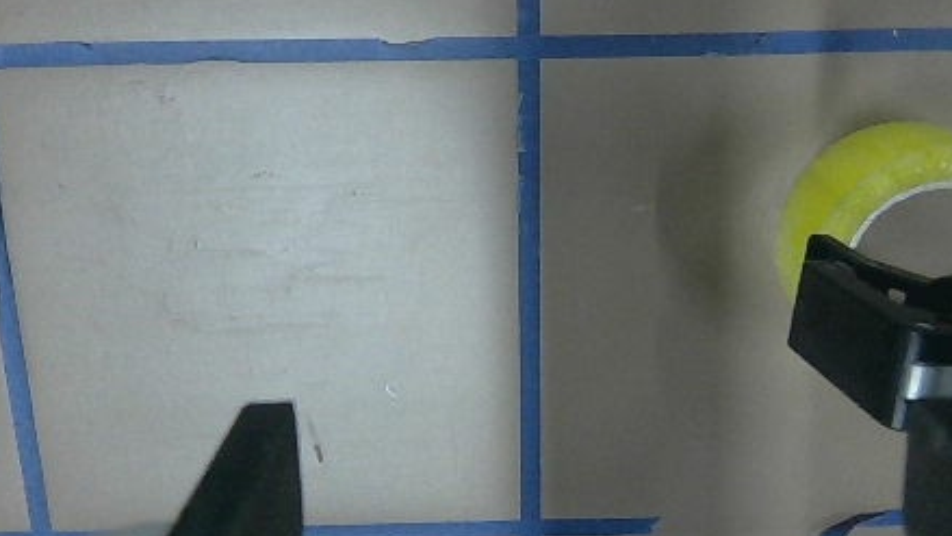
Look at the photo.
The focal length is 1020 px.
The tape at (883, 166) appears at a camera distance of 41.0 centimeters.
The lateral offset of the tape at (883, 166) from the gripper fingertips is 12.6 centimeters right.
